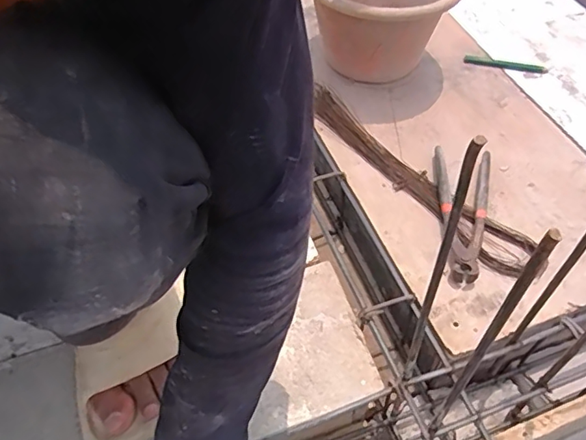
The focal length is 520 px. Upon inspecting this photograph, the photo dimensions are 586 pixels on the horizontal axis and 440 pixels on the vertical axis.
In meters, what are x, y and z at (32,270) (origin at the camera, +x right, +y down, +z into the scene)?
(-0.097, 0.019, 0.202)

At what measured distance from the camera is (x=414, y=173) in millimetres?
716

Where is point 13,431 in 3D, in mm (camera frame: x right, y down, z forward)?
(-275, 209, 539)

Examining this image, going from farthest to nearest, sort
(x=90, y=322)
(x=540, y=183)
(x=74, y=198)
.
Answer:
(x=540, y=183) → (x=90, y=322) → (x=74, y=198)

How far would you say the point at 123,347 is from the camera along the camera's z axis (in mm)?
522

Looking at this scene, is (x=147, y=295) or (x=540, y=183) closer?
(x=147, y=295)

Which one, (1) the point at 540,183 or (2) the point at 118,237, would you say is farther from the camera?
(1) the point at 540,183

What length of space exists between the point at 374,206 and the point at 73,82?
533 mm

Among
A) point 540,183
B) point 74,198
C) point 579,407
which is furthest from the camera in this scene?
point 540,183

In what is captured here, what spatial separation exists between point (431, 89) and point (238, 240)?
0.646 m

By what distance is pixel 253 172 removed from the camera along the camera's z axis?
27.8 cm

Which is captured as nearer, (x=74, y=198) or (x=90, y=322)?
(x=74, y=198)

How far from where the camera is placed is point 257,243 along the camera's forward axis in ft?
1.047

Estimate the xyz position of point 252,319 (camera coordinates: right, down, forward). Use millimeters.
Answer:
(-27, 68, 359)

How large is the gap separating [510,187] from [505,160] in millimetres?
47

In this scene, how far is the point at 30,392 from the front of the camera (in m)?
0.564

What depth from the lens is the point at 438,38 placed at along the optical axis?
953 millimetres

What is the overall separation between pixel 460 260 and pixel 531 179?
20.5 cm

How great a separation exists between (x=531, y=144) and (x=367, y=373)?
1.404ft

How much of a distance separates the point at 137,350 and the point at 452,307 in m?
0.342

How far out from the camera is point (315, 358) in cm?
56.8

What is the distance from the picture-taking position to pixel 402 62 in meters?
0.812

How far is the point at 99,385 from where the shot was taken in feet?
1.692
